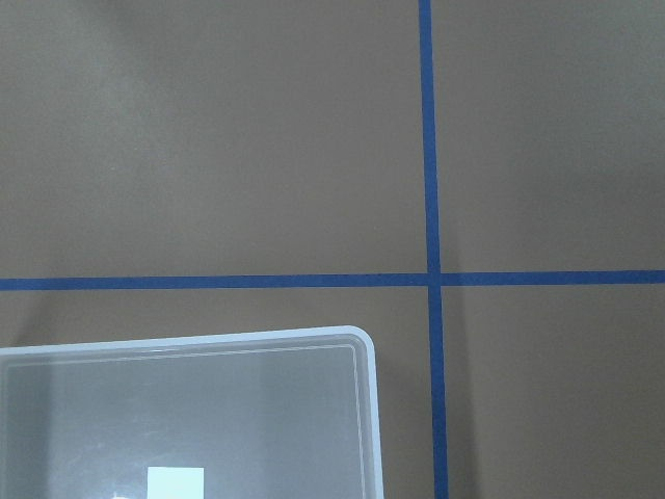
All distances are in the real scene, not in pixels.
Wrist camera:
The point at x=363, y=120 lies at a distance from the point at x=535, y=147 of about 14.0 centimeters.
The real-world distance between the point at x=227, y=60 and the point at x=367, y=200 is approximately 17.3 centimeters.
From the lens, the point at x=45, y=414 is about 39.1 centimeters away.
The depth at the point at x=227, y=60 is 41.7 centimeters.
